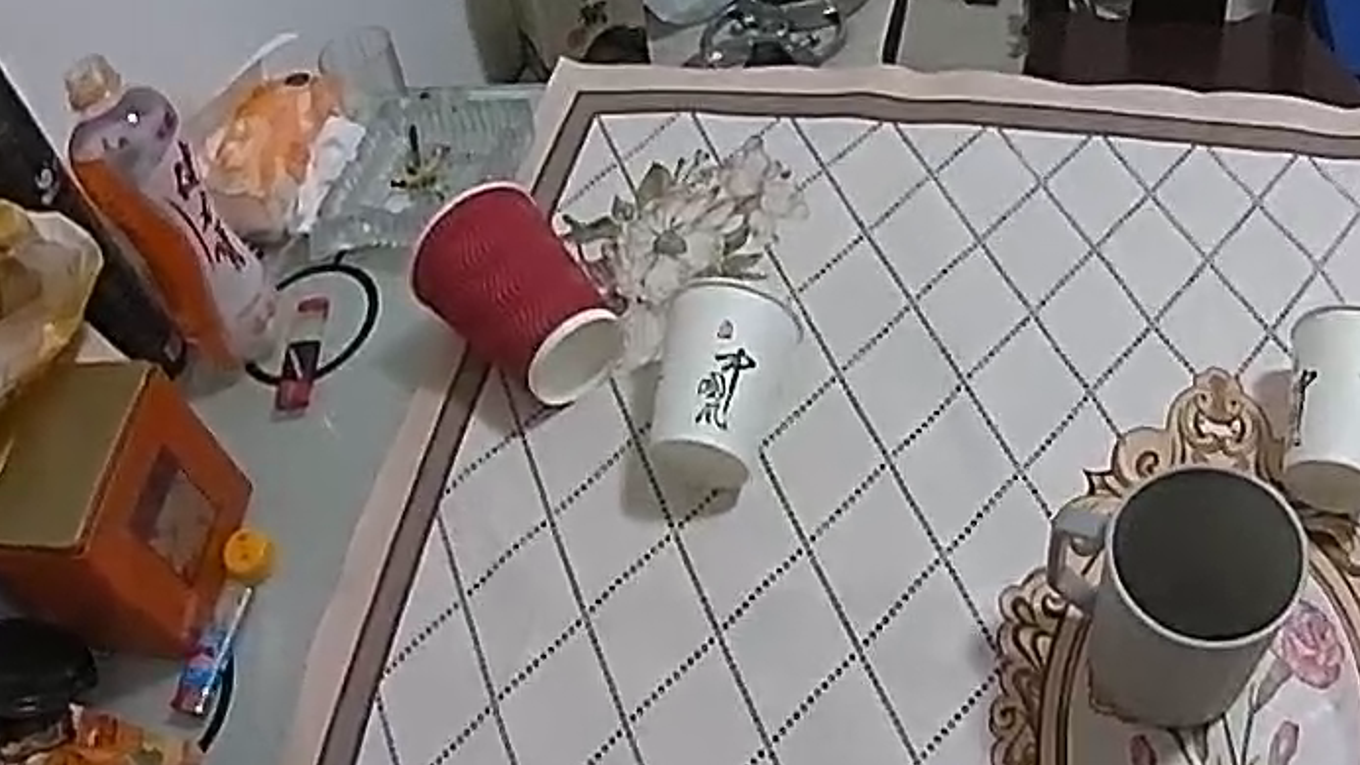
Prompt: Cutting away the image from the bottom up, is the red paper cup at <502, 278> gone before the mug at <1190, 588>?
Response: no

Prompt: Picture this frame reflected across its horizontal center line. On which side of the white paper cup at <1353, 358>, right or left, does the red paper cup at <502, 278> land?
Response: left

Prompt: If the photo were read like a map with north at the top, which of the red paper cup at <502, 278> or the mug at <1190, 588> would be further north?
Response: the red paper cup

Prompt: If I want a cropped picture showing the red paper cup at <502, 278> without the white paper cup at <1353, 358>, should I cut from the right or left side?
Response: right

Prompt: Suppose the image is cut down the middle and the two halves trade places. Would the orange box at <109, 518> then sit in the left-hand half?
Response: no

